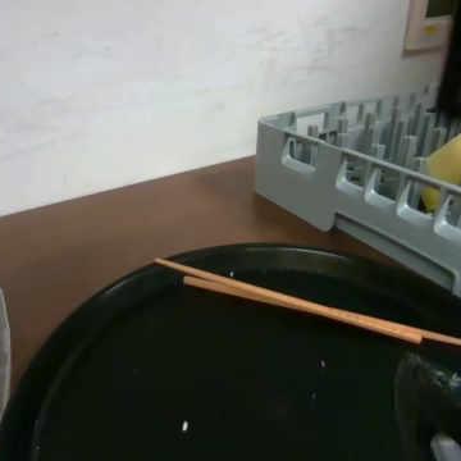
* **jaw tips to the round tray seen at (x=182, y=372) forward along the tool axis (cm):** 16.7
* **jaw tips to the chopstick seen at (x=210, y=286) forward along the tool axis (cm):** 26.0
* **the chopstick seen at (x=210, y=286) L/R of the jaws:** right
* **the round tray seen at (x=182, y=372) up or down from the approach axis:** down
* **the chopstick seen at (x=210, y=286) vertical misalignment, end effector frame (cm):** 14.7 down
